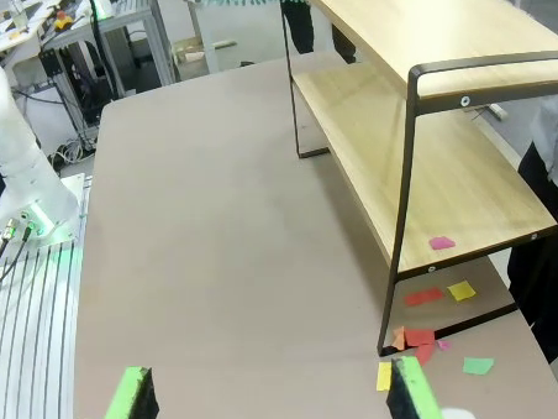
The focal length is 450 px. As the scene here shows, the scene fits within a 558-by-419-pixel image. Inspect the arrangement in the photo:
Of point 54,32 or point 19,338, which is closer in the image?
point 19,338

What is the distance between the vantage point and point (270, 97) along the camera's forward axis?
0.947m

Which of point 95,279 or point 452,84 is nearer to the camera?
point 452,84

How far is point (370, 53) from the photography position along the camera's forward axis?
33.3 cm

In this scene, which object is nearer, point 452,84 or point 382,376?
point 452,84

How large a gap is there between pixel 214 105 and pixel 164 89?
6.98 inches

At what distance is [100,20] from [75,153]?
32.25 inches

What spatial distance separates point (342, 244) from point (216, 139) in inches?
14.15

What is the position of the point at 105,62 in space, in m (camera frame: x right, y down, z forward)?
(-0.906, -0.795, 2.160)

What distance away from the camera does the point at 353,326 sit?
1.777 feet

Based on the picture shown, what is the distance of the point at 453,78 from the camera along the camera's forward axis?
283mm

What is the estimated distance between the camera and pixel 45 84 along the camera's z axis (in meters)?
2.187

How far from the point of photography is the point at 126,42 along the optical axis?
274.3 centimetres

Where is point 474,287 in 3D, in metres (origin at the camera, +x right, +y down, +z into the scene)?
(0.266, 0.101, 0.558)

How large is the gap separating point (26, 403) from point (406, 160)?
0.722 metres

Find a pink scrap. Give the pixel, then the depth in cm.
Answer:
(442, 245), 41.4 cm

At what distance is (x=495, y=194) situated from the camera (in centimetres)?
45.6

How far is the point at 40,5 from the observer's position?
7.821ft
